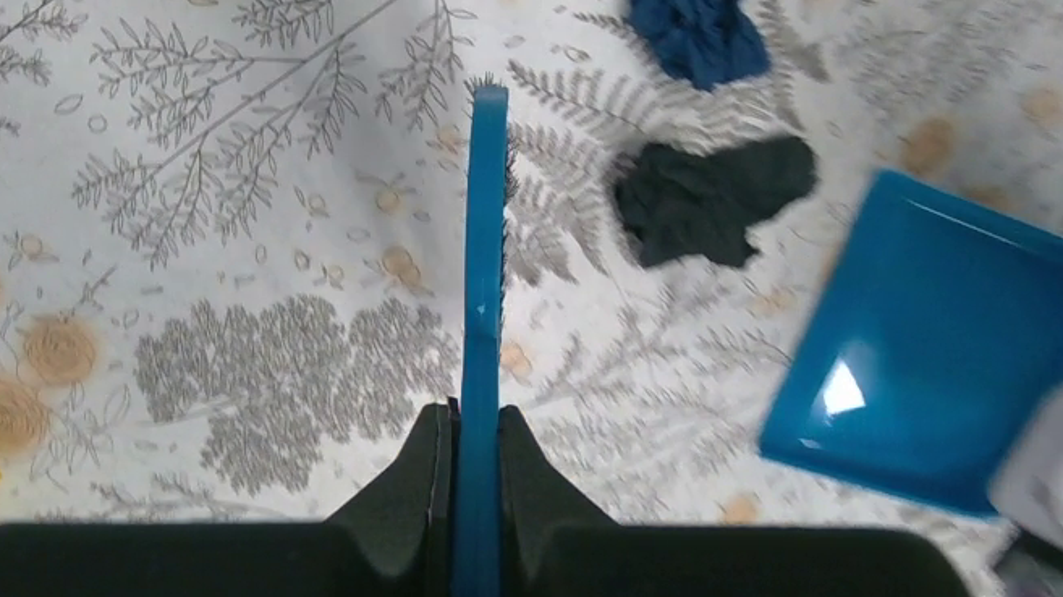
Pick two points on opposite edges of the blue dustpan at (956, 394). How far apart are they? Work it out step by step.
Physical size ≈ 12.9 cm
Endpoints: (912, 499), (1028, 225)
Size in the image = √((1028 − 912)² + (499 − 225)²) = 298 px
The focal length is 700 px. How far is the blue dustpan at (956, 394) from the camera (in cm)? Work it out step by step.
Depth = focal length × physical size / size in the image = 700 × 12.9 / 298 = 30.3 cm
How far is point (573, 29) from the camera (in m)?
0.250
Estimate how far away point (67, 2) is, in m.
0.238
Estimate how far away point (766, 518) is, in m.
0.323
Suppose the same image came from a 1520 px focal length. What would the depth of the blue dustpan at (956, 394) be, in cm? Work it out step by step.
Depth = focal length × physical size / size in the image = 1520 × 12.9 / 298 = 65.8 cm
